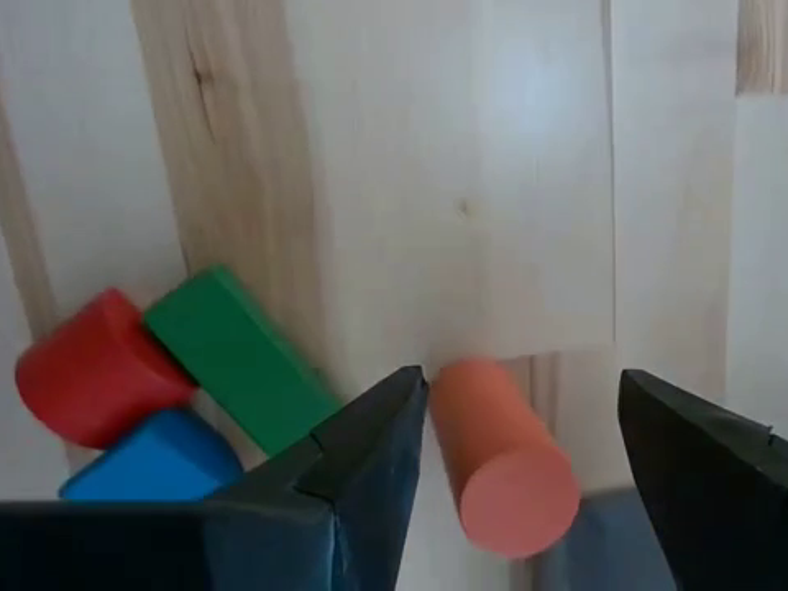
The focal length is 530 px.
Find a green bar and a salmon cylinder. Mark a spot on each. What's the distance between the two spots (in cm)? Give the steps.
Green bar: pixel (245, 361), depth: about 14.9 cm
Salmon cylinder: pixel (501, 457), depth: about 12.1 cm
Gap in the image plane: about 7.3 cm
Depth gap = 14.9 - 12.1 = 2.8 cm
Straight-line distance = sqrt(gap in the image plane^2 + depth gap^2) = sqrt(7.3^2 + 2.8^2) = 7.8 cm
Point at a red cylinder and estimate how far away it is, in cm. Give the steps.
Position in the image: (89, 370)
Edge pixels: (60, 326), (132, 425)
Apparent size = sqrt((132 - 60)^2 + (425 - 326)^2) = 122 px
Physical size: about 3.2 cm
Depth = focal length * physical size / apparent size = 530 * 3.2 / 122 = 13.9 cm
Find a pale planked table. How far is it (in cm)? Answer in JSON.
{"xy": [483, 181], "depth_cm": 16.6}
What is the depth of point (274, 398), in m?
0.15
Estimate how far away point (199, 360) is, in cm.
14.6
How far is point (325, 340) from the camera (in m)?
0.17
